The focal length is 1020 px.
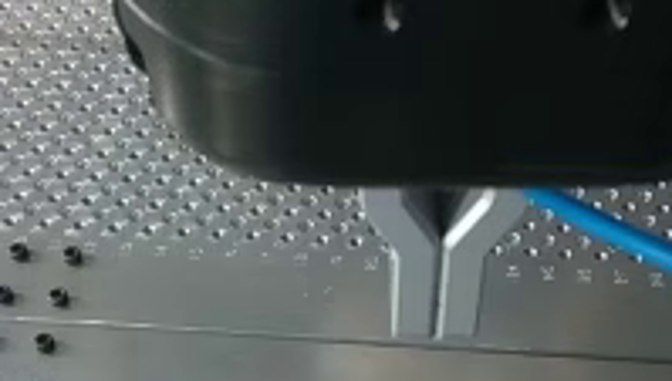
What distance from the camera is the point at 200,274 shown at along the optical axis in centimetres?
56.9

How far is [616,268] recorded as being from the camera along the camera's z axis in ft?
1.883

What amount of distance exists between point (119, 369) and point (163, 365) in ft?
0.073

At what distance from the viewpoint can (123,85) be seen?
680 mm

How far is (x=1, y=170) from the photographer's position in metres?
0.626

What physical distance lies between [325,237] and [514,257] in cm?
10.9

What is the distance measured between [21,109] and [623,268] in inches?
15.14

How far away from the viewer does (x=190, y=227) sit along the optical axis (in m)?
0.594

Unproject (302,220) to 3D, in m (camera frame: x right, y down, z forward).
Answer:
(-0.020, 0.018, 0.597)

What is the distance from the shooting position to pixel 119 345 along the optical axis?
0.535m

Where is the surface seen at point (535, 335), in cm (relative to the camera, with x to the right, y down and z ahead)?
(10.6, 7.7, 54.1)

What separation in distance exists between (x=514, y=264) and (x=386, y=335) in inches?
3.53

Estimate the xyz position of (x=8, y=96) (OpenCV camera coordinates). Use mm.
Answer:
(-211, -60, 673)

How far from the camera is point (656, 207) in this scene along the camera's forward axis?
606 millimetres

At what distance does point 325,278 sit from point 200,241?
76mm

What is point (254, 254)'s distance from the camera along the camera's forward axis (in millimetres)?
579

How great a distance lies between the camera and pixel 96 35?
2.356 ft

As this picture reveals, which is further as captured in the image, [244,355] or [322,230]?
[322,230]

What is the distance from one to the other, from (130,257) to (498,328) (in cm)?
20.8
